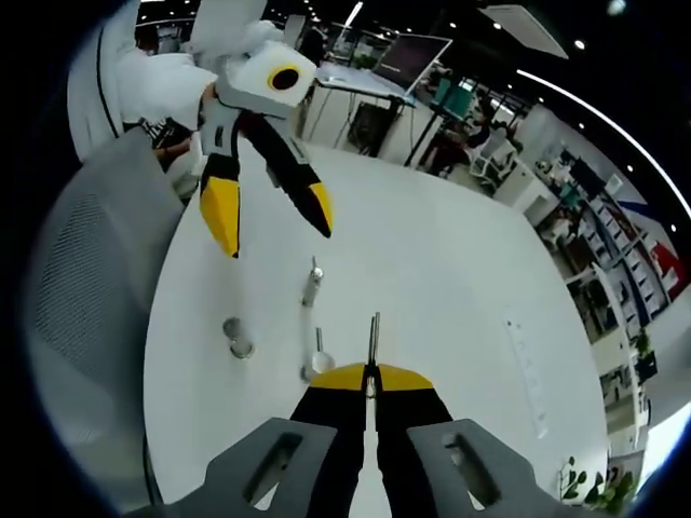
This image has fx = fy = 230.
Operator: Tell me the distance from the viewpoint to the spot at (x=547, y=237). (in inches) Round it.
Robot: About 111 inches.
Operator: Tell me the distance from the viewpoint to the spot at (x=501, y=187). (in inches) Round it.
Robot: About 110 inches.
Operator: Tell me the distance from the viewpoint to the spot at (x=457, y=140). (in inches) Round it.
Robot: About 76 inches.
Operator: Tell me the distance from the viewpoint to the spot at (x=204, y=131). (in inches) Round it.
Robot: About 4 inches.
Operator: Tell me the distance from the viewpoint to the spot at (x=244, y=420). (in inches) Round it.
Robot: About 6 inches.
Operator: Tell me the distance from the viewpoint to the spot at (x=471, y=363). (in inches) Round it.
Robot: About 12 inches.
